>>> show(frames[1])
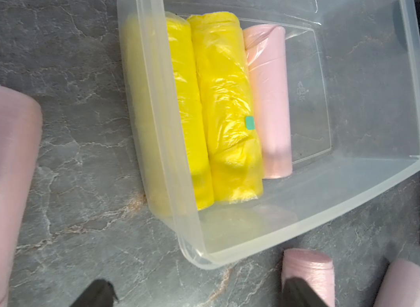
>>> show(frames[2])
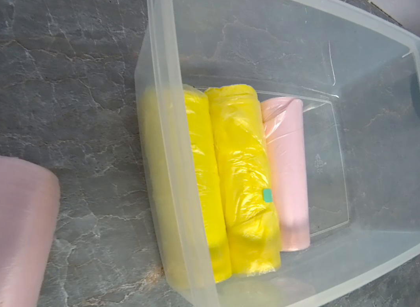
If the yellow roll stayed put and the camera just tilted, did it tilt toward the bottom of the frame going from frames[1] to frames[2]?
no

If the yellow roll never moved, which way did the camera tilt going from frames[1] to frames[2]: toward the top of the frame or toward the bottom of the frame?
toward the top of the frame

